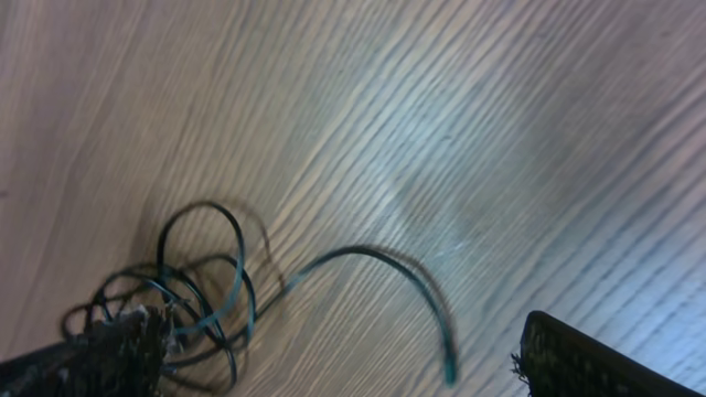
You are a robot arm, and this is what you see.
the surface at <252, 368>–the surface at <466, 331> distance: 19.6 centimeters
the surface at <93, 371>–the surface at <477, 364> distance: 25.1 centimeters
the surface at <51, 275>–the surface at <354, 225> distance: 38.0 centimeters
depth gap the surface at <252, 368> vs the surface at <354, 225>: 5.1 centimeters
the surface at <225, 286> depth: 32.4 centimeters
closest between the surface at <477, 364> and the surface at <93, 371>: the surface at <93, 371>
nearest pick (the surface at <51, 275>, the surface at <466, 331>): the surface at <466, 331>
